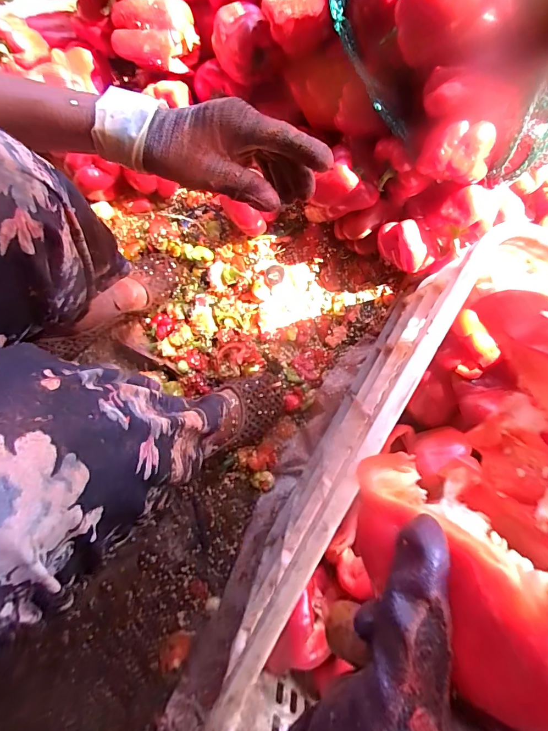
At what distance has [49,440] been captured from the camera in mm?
147

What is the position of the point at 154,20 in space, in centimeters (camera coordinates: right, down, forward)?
(-17.2, -49.7, 46.5)

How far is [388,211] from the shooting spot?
1.764 feet

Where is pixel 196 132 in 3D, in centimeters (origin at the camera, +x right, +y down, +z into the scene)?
(-5.5, -17.0, 24.8)

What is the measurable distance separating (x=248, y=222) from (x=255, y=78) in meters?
0.231

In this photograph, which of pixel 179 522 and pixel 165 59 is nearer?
pixel 165 59

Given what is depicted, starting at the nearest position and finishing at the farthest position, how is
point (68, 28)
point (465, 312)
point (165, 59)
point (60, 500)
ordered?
1. point (60, 500)
2. point (465, 312)
3. point (165, 59)
4. point (68, 28)

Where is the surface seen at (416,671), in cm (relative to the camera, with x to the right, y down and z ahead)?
(5.0, 9.7, 14.8)

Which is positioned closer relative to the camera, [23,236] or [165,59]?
[23,236]

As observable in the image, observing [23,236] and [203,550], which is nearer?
[23,236]

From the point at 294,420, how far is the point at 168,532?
244 millimetres

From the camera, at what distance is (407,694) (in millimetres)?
148

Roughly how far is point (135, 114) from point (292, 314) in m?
0.398

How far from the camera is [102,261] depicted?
0.355m

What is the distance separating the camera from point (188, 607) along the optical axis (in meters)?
0.651

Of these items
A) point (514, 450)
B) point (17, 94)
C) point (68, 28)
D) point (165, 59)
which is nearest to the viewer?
point (514, 450)

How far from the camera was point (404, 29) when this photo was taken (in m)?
0.345

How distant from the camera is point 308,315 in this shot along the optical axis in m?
0.613

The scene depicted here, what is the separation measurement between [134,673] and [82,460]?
0.632 meters

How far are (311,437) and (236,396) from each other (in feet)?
0.435

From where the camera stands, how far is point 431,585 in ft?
0.496

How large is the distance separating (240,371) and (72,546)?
0.434 m

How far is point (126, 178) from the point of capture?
57.5 centimetres
